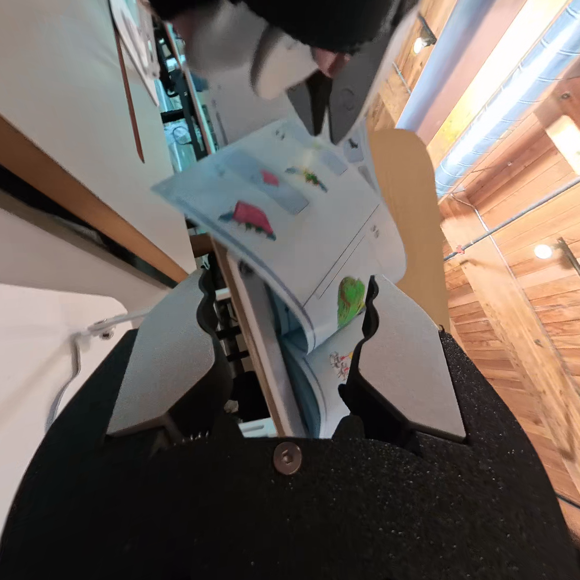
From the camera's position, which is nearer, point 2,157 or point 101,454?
point 101,454

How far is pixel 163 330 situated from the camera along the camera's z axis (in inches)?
3.34

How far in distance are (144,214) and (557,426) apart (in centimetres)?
357.9

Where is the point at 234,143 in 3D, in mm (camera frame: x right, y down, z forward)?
(-35, -93, 155)

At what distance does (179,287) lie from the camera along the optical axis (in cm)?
10.7

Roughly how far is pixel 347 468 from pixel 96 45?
53.8cm

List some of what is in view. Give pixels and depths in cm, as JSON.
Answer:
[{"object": "lego instruction booklet", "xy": [282, 219], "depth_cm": 14.0}]

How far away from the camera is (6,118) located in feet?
0.50

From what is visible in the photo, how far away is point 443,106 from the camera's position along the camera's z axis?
2.06m

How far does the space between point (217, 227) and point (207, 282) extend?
0.03m

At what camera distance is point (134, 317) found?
20.7cm

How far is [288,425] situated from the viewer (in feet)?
0.63

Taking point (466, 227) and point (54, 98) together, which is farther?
point (466, 227)

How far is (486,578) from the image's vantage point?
3.6 centimetres

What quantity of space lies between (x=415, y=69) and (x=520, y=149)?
1.80 meters

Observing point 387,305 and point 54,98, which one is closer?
point 387,305

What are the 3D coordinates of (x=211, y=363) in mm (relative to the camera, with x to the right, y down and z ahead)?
(-24, 22, 73)

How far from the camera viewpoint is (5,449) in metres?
0.14
